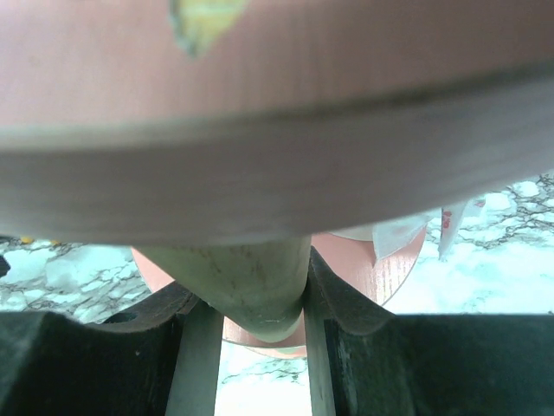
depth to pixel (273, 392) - 32.9 cm
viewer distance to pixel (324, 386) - 7.4 cm
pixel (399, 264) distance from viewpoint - 17.6 cm
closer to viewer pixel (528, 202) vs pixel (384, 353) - pixel (384, 353)
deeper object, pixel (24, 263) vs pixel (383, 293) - pixel (24, 263)
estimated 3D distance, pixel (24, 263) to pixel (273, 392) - 32.4 cm
